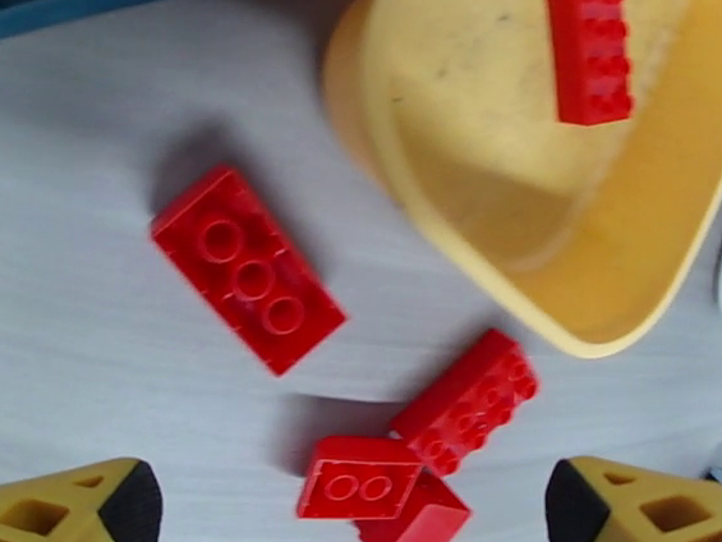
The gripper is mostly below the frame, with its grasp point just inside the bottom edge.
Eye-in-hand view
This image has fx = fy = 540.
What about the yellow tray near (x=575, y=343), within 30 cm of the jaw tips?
yes
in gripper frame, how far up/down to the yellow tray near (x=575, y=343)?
down by 2.0 cm
